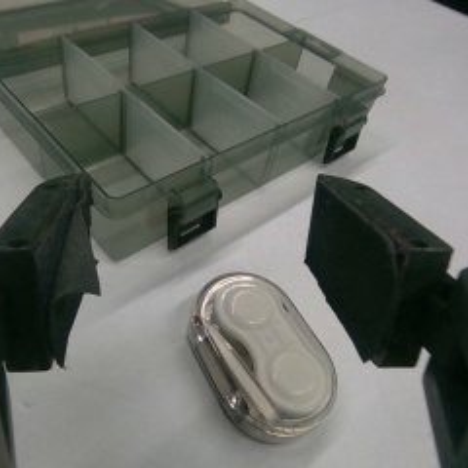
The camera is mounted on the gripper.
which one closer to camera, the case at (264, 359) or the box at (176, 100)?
Pretty sure it's the case.
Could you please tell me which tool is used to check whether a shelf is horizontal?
A spirit level
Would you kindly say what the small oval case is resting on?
A white surface
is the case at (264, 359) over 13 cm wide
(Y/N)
N.
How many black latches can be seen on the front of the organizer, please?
Two black latches
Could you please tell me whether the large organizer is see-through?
Yes, the large organizer is see-through.
